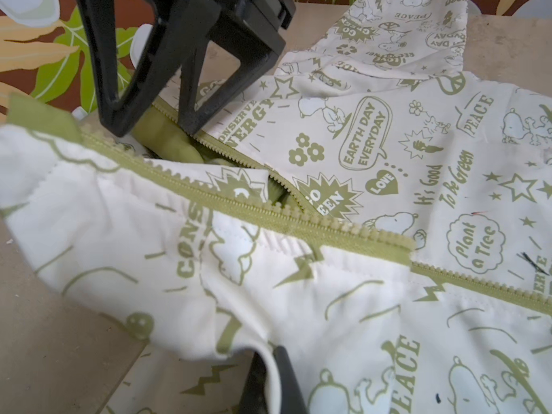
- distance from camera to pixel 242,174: 20.7 centimeters
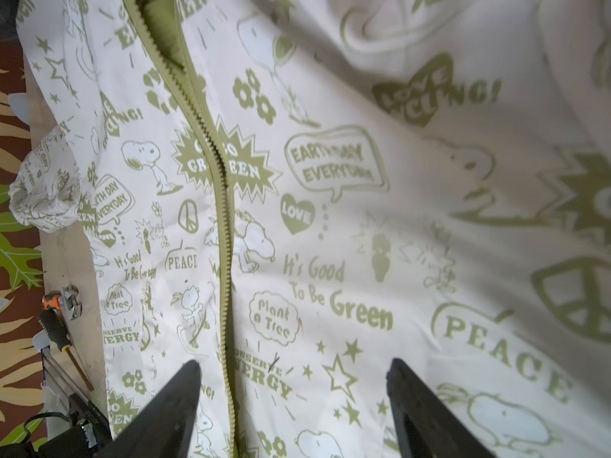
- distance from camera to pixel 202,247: 23.2 centimeters
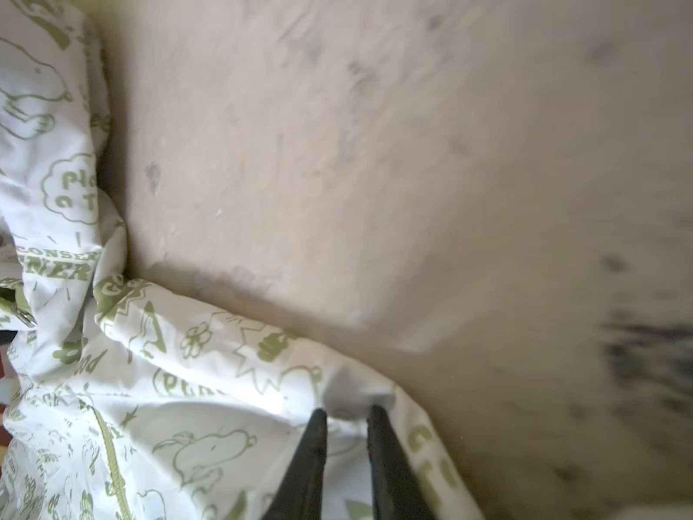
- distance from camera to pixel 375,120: 8.7 centimeters
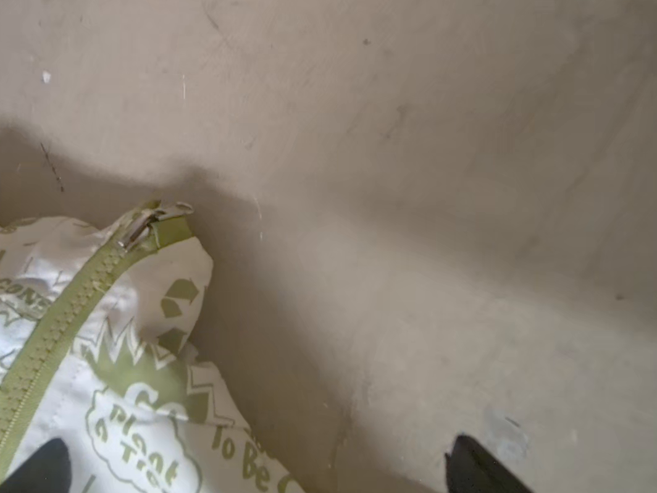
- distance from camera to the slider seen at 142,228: 14.5 centimeters
